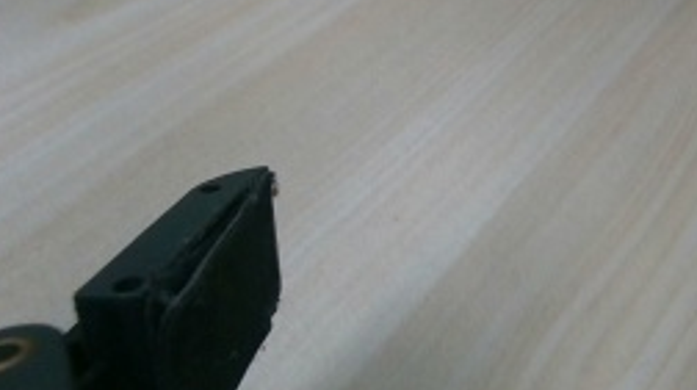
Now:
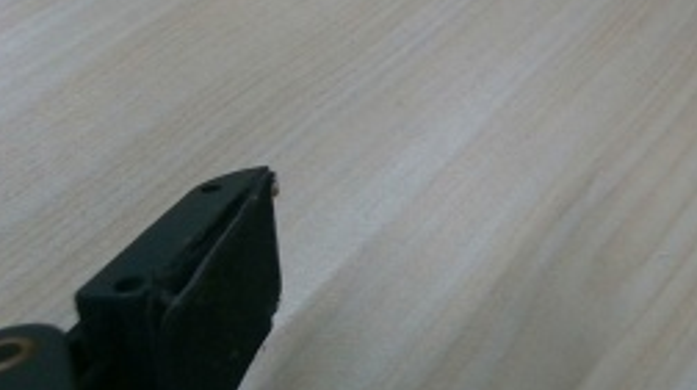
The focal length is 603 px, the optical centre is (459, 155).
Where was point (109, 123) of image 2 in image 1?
[118, 244]
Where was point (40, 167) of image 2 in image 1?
[52, 292]
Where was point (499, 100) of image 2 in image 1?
[489, 212]
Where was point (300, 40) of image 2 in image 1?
[300, 154]
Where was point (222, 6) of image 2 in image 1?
[225, 121]
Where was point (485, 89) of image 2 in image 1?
[476, 201]
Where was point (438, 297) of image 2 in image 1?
out of view
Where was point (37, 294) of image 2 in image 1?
out of view
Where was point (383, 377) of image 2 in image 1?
out of view
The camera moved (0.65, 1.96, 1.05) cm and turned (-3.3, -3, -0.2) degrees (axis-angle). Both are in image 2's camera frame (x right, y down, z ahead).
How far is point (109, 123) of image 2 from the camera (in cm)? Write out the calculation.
Match in image 1: (118, 244)
Lens distortion: small
Corrected for the turn = (118, 244) rotated by (3.3, 3, 0.2) degrees = (160, 206)
Disparity in y = 206 − 123 = 83 px
Pixels from centre = 206 − 155 = 51 px
Depth = (focal length × move down − pixels from centre × move ahead) / disparity = (603 × 1.96 − 51 × 1.05) / 83 = (1181.88 − 53.55) / 83 = 1128.33 / 83 = 13.6 cm
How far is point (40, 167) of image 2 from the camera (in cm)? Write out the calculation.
Match in image 1: (52, 292)
Lens distortion: small
Corrected for the turn = (52, 292) rotated by (3.3, 3, 0.2) degrees = (100, 251)
Disparity in y = 251 − 167 = 84 px
Pixels from centre = 251 − 155 = 96 px
Depth = (focal length × move down − pixels from centre × move ahead) / disparity = (603 × 1.96 − 96 × 1.05) / 84 = (1181.88 − 100.8) / 84 = 1081.08 / 84 = 12.9 cm
